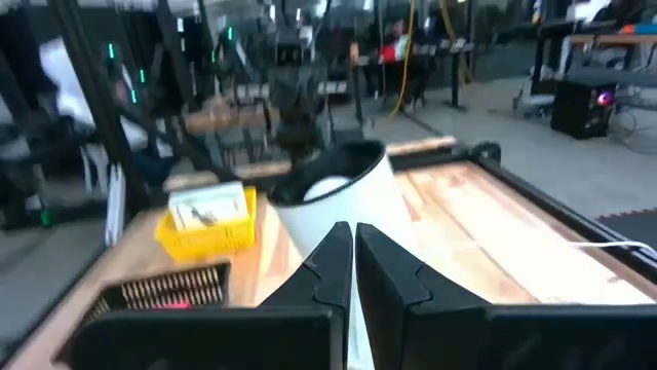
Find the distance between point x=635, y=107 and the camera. about 2.92 metres
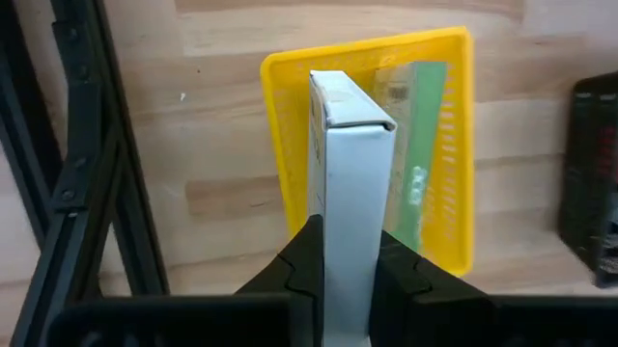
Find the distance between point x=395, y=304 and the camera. about 0.07 metres
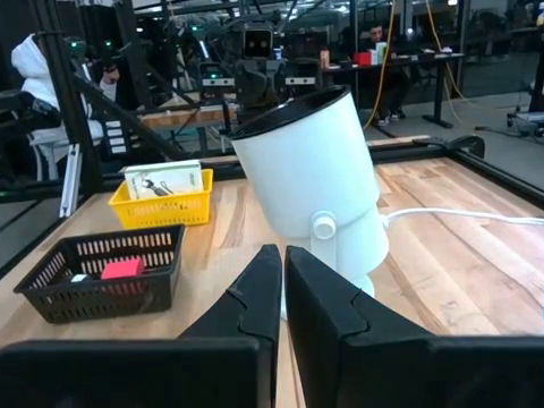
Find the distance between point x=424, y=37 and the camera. about 4.65 metres
